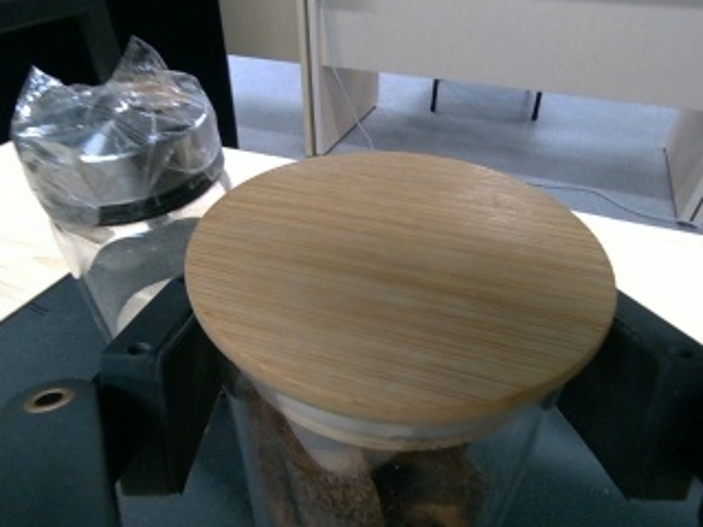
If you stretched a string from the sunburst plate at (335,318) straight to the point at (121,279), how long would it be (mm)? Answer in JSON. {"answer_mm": null}
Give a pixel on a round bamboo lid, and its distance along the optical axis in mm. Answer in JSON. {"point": [400, 286], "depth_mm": 60}
